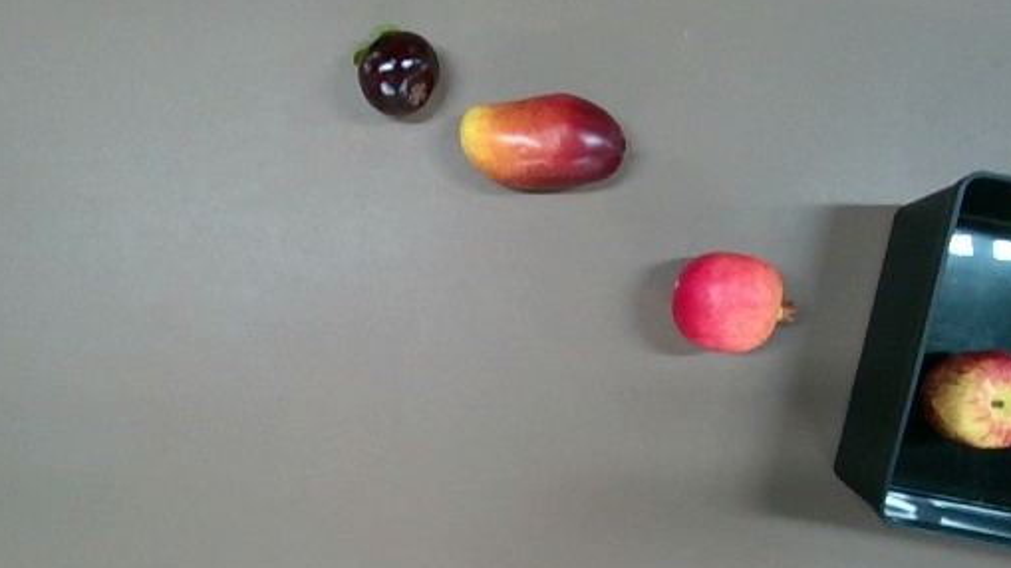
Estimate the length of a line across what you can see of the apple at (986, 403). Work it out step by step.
Real span ≈ 7.0 cm
Edge pixels: (986, 352), (986, 449)
Apparent span = 449 - 352 = 97 px
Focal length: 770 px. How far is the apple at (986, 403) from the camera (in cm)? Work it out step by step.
Depth = focal length · real span / apparent span = 770 · 7.0 / 97 = 55.6 cm
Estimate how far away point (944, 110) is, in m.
0.58
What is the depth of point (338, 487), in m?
0.65
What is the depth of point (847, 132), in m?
0.59
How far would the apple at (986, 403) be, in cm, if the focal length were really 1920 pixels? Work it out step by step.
Depth = focal length · real span / apparent span = 1920 · 7.0 / 97 = 138.6 cm
